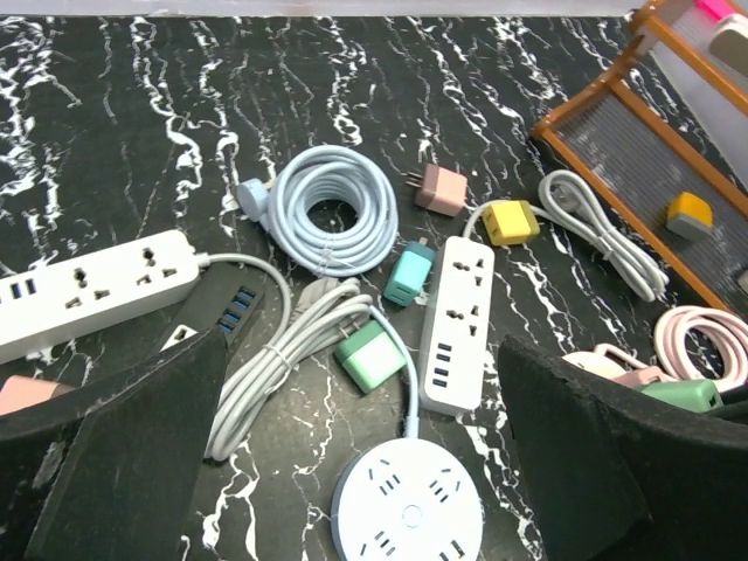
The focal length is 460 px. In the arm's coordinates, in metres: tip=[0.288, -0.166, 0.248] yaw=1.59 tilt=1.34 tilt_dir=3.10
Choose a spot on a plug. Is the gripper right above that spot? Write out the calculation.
Plug: pixel (411, 269)
Spot straight below the gripper: (285, 439)
Error right in the picture ≈ 0.093 m
Error up in the picture ≈ 0.138 m
Picture right, in the arm's axes = (cos(yaw), sin(yaw)) = (cos(1.59), sin(1.59)) = (-0.019, 1.000)
Picture up, in the arm's axes = (-sin(yaw), cos(yaw)) = (-1.000, -0.019)
Move = error right · picture right + error up · picture up = 0.093 · (-0.019, 1.000) + 0.138 · (-1.000, -0.019) = (-0.140, 0.090) m
Goal = tip + move = (0.288, -0.166) + (-0.140, 0.090) = (0.148, -0.076) m
Length of the move = √((-0.140)² + 0.090²) = 0.166 m
Lined up (within 0.02 m)? 0.166 ≥ 0.02, so no
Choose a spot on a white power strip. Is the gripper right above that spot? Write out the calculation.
White power strip: pixel (456, 326)
Spot straight below the gripper: (285, 439)
Error right in the picture ≈ 0.134 m
Error up in the picture ≈ 0.093 m
Picture right, in the arm's axes = (cos(yaw), sin(yaw)) = (cos(1.59), sin(1.59)) = (-0.019, 1.000)
Picture up, in the arm's axes = (-sin(yaw), cos(yaw)) = (-1.000, -0.019)
Move = error right · picture right + error up · picture up = 0.134 · (-0.019, 1.000) + 0.093 · (-1.000, -0.019) = (-0.096, 0.132) m
Goal = tip + move = (0.288, -0.166) + (-0.096, 0.132) = (0.192, -0.034) m
Length of the move = √((-0.096)² + 0.132²) = 0.163 m
Lined up (within 0.02 m)? 0.163 ≥ 0.02, so no
